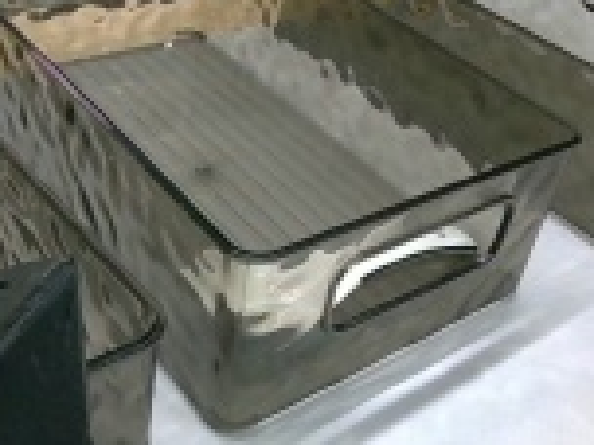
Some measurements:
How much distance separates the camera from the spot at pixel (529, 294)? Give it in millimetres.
around 351 millimetres
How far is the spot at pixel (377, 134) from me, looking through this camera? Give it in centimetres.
around 39.9 centimetres
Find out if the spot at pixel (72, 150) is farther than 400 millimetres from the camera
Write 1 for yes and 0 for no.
0
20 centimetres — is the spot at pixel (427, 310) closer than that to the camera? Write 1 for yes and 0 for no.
0
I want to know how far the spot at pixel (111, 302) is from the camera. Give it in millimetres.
around 226 millimetres
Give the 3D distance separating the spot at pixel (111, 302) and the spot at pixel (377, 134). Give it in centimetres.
around 20.3 centimetres
